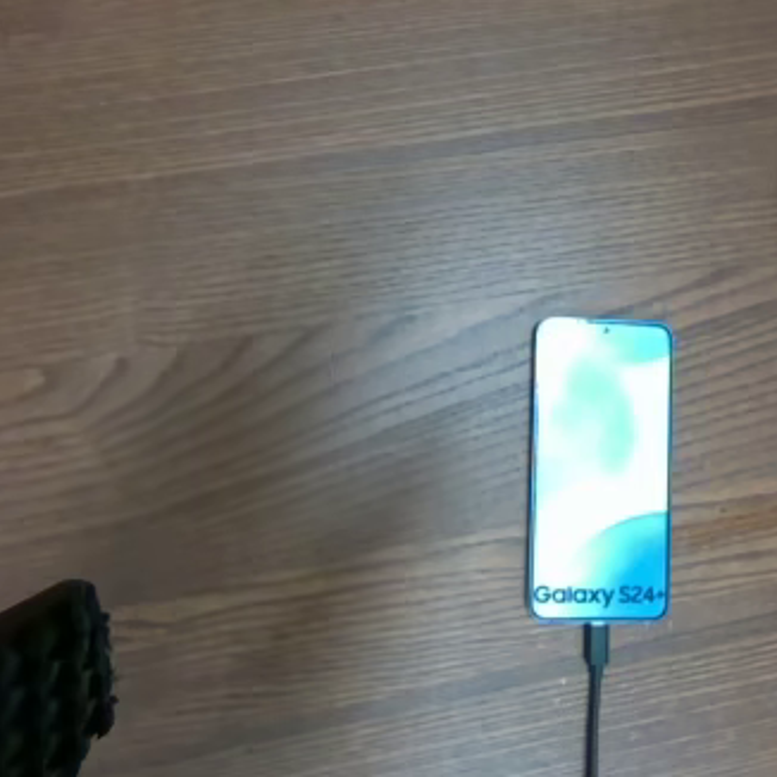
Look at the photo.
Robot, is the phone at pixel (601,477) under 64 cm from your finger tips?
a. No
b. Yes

b

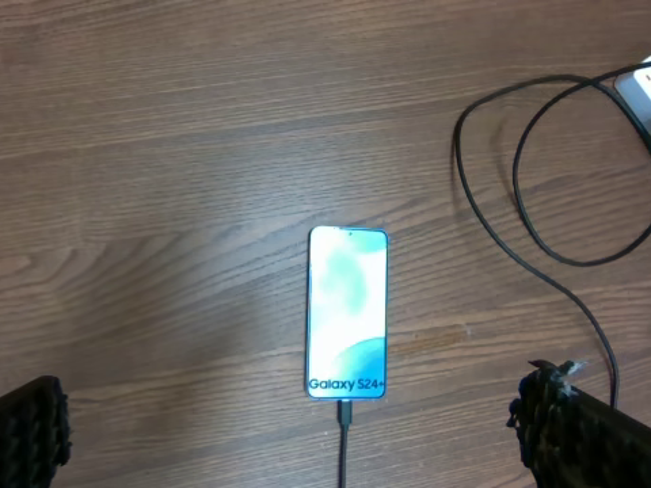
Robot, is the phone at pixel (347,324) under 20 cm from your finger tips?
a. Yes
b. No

b

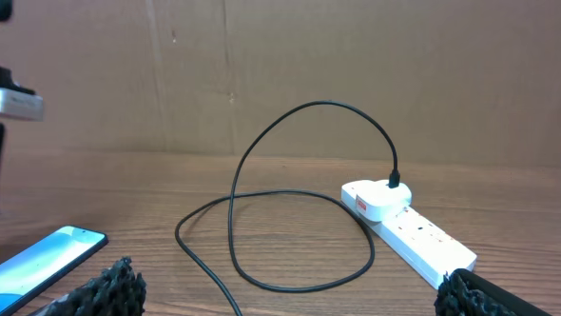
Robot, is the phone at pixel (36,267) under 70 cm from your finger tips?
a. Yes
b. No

a

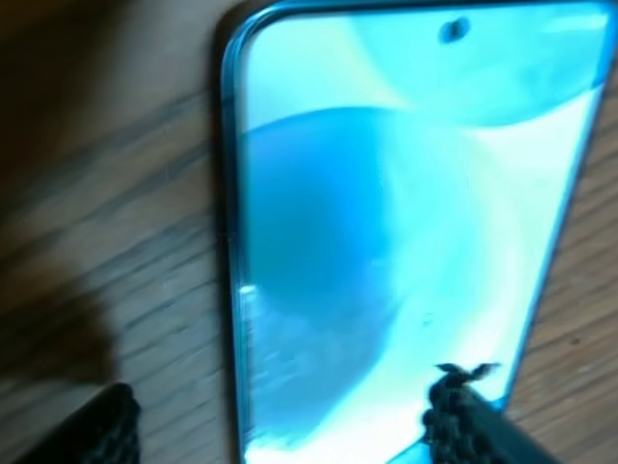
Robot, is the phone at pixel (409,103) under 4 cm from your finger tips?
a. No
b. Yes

a

